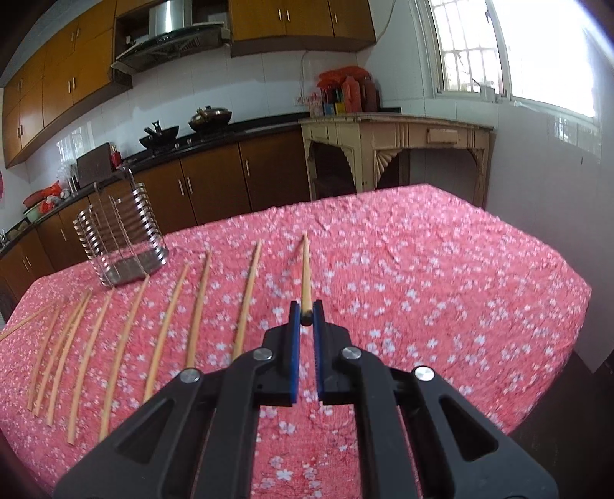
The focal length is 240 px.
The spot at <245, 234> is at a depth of 39.4 cm.
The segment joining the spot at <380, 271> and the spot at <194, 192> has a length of 135.9 cm.
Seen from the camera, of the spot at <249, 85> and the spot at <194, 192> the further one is the spot at <249, 85>.
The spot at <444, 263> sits 26.7 cm from the camera.
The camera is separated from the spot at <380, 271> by 27.2 cm.
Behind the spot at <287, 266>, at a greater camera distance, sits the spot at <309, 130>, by 84.1 cm.
